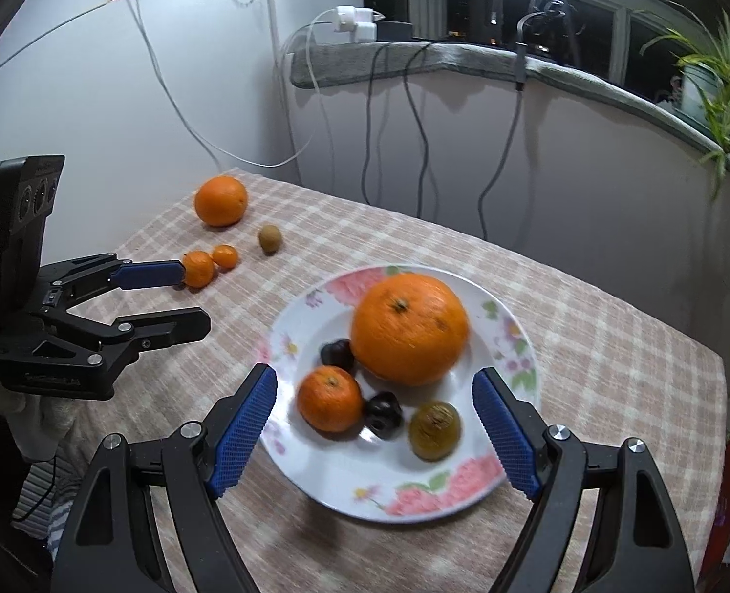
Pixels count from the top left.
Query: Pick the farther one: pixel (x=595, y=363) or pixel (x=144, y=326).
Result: Pixel (x=595, y=363)
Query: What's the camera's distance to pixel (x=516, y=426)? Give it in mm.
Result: 76 mm
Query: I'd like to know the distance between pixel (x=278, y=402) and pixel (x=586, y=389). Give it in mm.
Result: 224 mm
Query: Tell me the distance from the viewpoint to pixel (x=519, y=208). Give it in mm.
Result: 415 mm
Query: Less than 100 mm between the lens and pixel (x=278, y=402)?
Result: No
